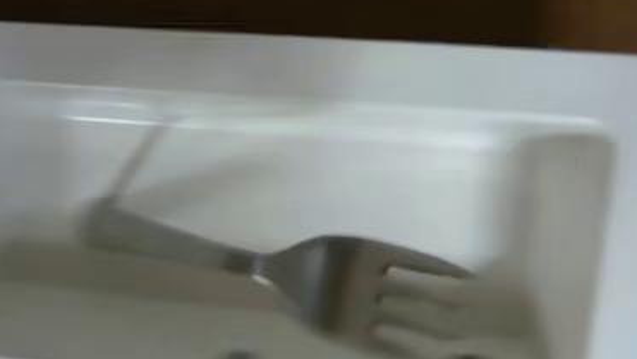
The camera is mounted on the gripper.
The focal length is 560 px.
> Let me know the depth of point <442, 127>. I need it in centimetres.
Approximately 20.5 cm.
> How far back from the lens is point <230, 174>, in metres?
Around 0.225 m.
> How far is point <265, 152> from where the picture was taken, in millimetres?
The camera is 222 mm from point <265, 152>.
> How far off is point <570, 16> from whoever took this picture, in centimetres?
Around 19.6 cm.
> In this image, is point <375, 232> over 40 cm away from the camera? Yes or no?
no
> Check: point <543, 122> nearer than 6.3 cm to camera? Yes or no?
no
